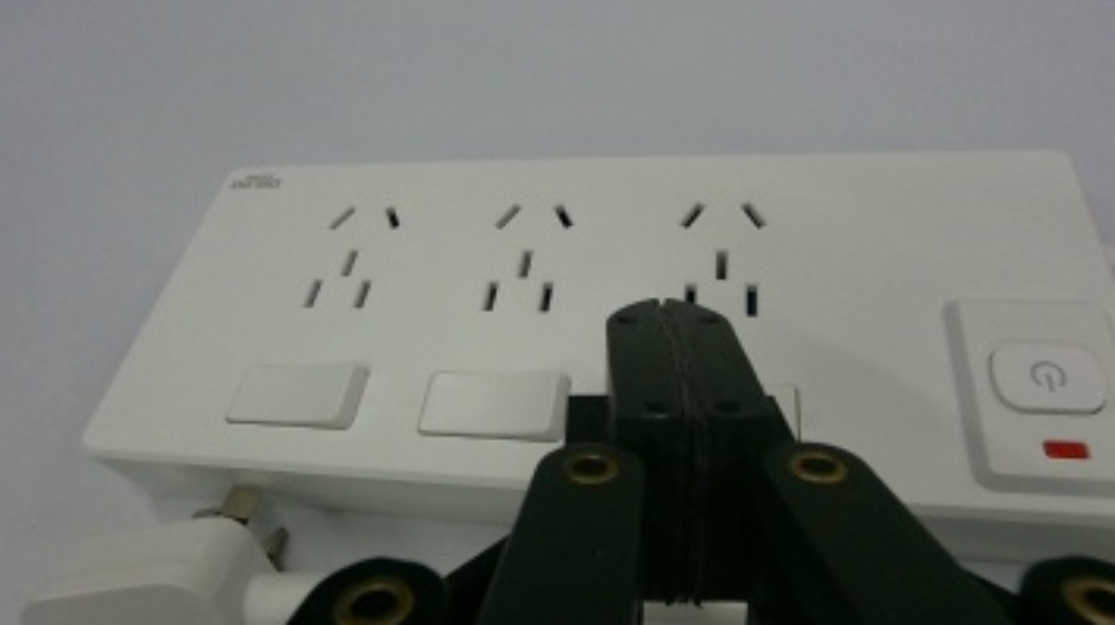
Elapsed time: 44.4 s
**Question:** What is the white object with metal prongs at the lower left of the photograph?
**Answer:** It is an electrical plug.

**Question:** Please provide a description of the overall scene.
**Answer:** A white power strip with several sockets and switches lies on a plain, pale surface. A dark gripper with brass-coloured joints extends from the bottom of the view and covers part of the strip. A white plug with metal prongs rests at the lower left.

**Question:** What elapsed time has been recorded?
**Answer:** 44.4 s

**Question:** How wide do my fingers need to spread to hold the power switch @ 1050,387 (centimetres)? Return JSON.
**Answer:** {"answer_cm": 1.8}

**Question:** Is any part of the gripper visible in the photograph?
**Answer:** Yes, part of the gripper is visible.

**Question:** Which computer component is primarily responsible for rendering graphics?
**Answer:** The graphics processing unit (GPU)

